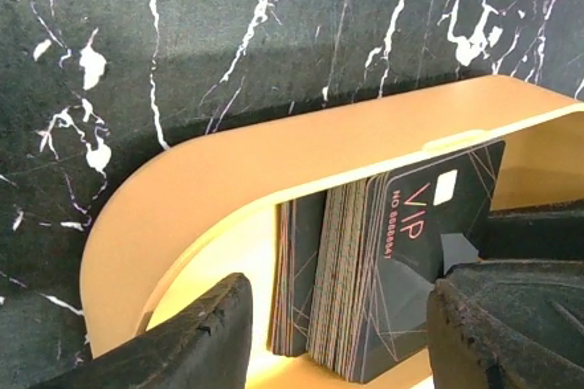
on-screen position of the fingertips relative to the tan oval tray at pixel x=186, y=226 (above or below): Below.
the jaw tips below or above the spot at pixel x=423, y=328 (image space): Above.
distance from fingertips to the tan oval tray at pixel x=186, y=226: 5 centimeters.
